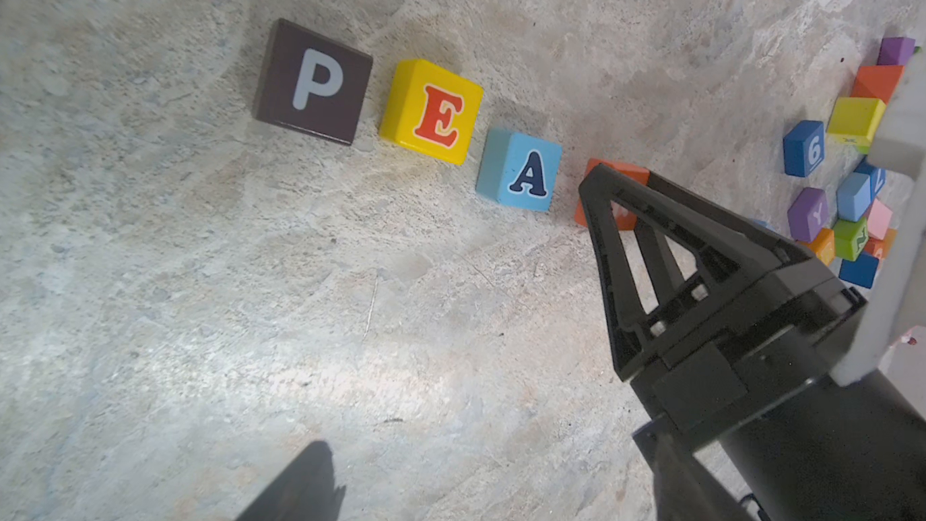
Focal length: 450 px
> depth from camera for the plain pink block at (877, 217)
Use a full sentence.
The camera sees the plain pink block at (877, 217) at a depth of 43.5 centimeters.
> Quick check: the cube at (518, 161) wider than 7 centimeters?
no
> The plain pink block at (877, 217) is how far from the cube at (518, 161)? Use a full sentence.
Going straight from the cube at (518, 161) to the plain pink block at (877, 217) covers 43.7 centimeters.
